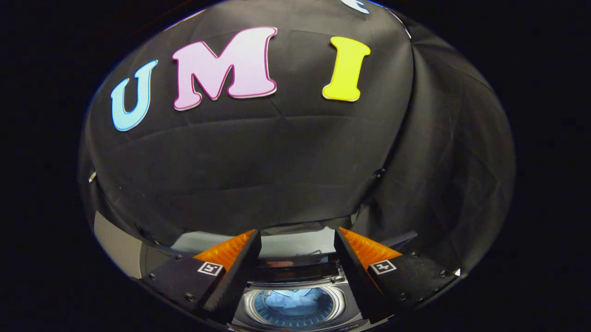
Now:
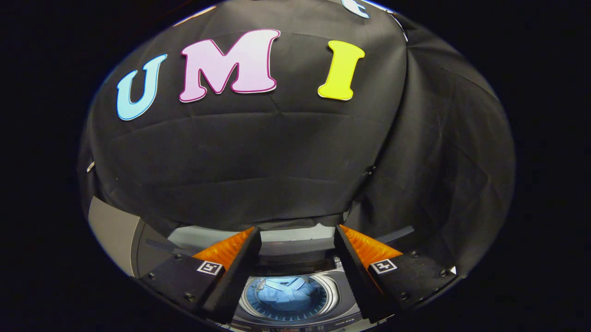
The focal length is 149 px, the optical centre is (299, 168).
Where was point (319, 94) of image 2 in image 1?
[324, 95]
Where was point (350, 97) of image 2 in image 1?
[357, 97]
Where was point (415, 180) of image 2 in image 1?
[425, 184]
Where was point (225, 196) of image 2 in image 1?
[230, 204]
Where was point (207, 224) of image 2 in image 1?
[213, 230]
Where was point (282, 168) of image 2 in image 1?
[288, 175]
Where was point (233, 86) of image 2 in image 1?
[230, 91]
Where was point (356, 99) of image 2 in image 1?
[363, 100]
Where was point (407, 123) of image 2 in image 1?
[417, 124]
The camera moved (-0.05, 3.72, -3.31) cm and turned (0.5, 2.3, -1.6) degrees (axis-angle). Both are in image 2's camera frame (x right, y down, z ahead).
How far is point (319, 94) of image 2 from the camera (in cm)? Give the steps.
Same point in image 1: (324, 95)
Lens distortion: too large to triangulate
Depth ~ 49.3 cm
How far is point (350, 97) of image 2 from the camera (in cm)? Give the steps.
Same point in image 1: (357, 97)
Lens distortion: too large to triangulate
Depth ~ 51.7 cm
